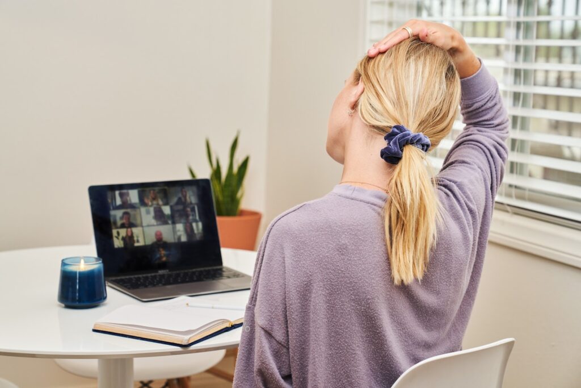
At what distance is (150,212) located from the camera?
1.80 meters

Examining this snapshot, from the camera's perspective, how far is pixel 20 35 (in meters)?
2.56

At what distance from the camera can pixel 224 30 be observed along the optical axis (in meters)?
2.98

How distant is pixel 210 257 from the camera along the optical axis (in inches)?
73.3

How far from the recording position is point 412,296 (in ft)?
3.55

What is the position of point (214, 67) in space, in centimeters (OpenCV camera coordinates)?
(-34, -57, 298)

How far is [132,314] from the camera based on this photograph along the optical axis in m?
1.38

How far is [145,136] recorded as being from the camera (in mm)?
2859

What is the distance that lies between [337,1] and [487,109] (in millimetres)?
1437

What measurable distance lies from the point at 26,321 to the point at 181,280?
1.39 ft

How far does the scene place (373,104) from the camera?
1.09 meters

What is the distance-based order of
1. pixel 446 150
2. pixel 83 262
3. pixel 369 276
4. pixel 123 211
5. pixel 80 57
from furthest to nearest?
pixel 80 57
pixel 446 150
pixel 123 211
pixel 83 262
pixel 369 276

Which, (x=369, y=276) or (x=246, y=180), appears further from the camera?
(x=246, y=180)

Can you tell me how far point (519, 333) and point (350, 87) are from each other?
3.34ft

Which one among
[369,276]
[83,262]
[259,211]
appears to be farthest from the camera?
[259,211]

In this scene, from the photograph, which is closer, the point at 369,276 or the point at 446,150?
the point at 369,276

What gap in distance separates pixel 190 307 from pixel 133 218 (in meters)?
0.41

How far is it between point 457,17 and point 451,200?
1.14 metres

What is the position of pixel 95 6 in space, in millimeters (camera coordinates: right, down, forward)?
(-797, -763, 2695)

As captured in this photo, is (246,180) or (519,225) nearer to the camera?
(519,225)

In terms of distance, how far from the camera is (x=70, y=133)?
2699 millimetres

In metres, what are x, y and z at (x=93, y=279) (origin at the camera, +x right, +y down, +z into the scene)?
(-0.44, 0.19, 1.48)

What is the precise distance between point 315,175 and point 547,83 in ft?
3.83
